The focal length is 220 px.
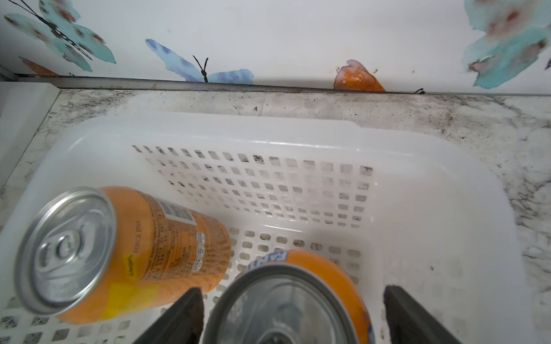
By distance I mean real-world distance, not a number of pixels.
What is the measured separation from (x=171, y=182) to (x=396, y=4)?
22.3cm

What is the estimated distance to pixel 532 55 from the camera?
0.559 ft

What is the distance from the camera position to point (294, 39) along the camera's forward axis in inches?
8.74

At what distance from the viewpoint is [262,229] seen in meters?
0.21

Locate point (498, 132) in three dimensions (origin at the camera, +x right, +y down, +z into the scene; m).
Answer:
(0.199, -0.033, 0.186)

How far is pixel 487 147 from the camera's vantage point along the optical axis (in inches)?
7.27

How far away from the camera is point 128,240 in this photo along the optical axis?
0.11 metres

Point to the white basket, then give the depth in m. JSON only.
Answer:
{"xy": [244, 130], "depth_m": 0.128}

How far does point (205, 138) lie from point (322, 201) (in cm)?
8.5

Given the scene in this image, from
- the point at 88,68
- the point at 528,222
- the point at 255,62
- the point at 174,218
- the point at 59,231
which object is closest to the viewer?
the point at 59,231

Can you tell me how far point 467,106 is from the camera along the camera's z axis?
0.20m

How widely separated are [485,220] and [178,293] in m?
0.16

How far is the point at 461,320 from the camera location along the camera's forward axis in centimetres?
8.3

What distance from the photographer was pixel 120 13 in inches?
10.19

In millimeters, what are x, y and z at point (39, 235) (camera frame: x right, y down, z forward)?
(-113, 29, 113)

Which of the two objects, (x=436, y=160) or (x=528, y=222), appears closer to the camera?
(x=436, y=160)

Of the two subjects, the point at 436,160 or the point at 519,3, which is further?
the point at 519,3

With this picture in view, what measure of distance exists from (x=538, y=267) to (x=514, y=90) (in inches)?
5.84
